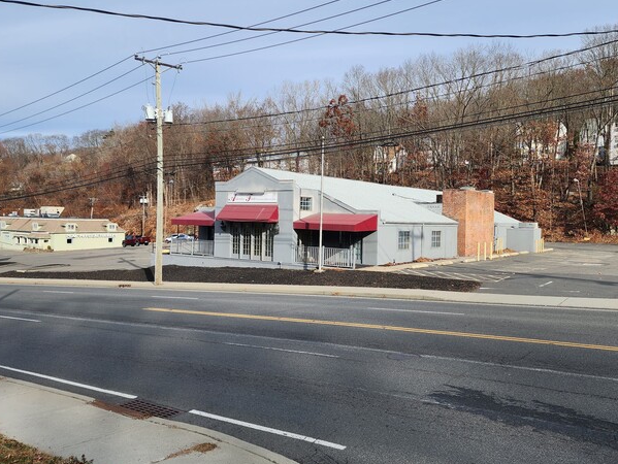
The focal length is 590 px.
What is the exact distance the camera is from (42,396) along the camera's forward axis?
30.5ft

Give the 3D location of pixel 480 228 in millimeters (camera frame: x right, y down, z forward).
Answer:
(12427, -265, 42637)

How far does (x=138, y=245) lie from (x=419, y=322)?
217 feet

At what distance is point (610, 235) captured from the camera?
55360mm

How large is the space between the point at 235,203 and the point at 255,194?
166 centimetres

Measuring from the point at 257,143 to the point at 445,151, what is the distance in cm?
2344

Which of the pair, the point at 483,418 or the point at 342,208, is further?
the point at 342,208

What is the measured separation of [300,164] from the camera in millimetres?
77837

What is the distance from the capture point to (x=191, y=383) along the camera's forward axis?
1022 centimetres

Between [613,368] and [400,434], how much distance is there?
505cm

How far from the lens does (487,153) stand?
6999cm

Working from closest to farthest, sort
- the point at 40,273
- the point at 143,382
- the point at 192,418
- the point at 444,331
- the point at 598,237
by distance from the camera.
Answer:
the point at 192,418
the point at 143,382
the point at 444,331
the point at 40,273
the point at 598,237

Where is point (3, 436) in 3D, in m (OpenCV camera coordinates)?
(-3.70, 2.48, 7.38)

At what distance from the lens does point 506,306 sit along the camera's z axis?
19.3 m

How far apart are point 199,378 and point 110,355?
3355 mm

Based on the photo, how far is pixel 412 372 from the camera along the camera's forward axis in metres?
10.3

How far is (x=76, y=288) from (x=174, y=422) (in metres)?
26.1

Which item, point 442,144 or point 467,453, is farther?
point 442,144

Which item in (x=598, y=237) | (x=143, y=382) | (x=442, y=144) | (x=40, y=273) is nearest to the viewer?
(x=143, y=382)

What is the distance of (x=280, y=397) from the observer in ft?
29.9

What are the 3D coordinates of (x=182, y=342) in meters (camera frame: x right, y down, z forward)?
(-2.93, 2.56, 13.87)

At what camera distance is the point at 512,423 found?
7559 millimetres

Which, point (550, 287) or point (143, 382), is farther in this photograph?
point (550, 287)
